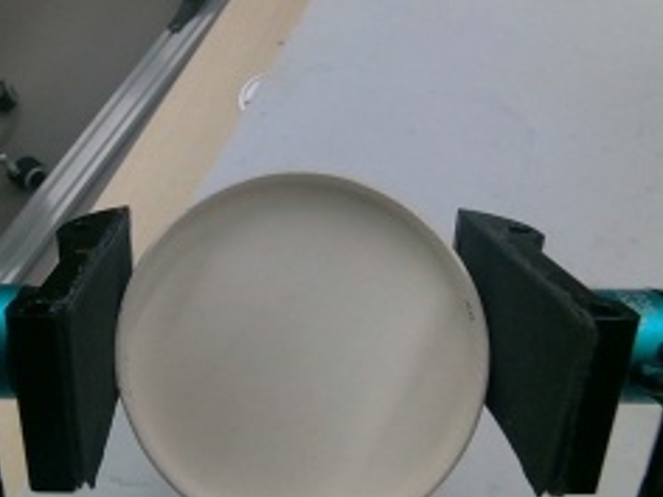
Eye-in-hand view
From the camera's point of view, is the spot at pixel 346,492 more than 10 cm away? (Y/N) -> N
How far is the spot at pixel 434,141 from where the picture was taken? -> 0.449 m
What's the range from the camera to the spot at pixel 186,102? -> 0.484 m
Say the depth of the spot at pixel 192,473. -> 0.077 m
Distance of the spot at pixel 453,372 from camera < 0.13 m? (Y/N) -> Y
